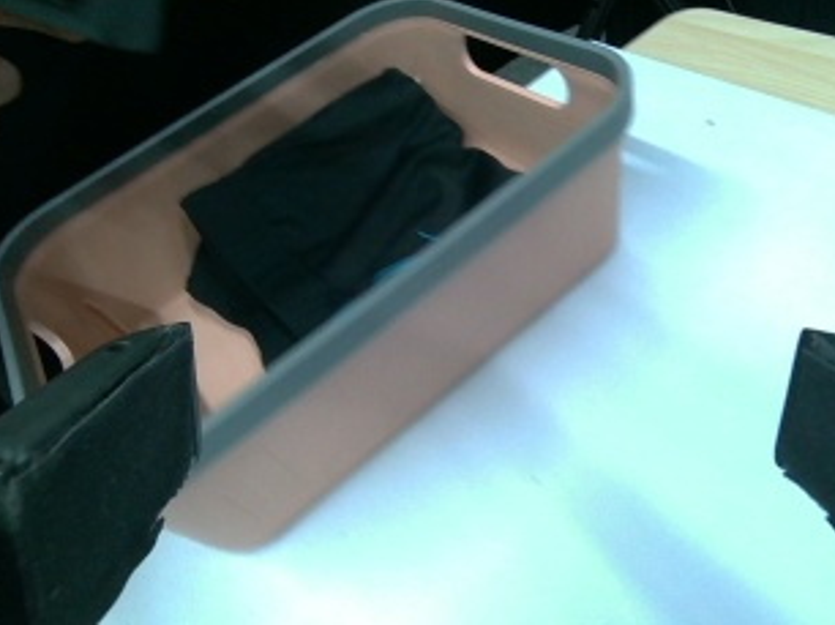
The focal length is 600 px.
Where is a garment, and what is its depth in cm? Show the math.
Location: (345, 195)
Endpoints: (200, 300), (448, 117)
Apparent span = √((448 − 200)² + (300 − 117)²) = 308 px
Actual span ≈ 17.9 cm
Distance from the camera = focal length × actual span ÷ apparent span = 600 × 17.9 ÷ 308 = 34.9 cm
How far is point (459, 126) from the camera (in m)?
0.364
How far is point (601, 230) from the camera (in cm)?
27.5
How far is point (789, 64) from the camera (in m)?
0.379
